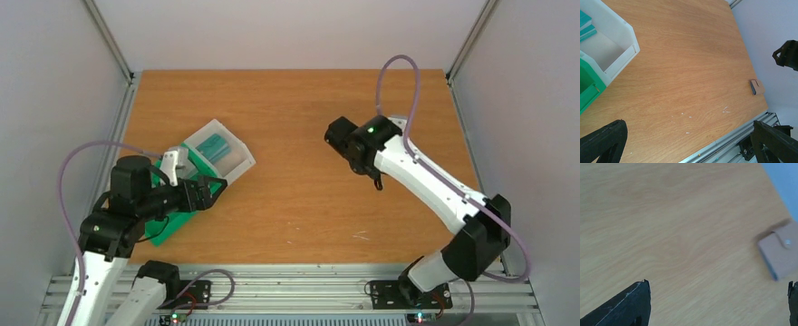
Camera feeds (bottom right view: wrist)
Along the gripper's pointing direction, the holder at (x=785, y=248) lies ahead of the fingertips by 9.6 in.
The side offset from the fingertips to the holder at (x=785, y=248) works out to 4.6 in right.
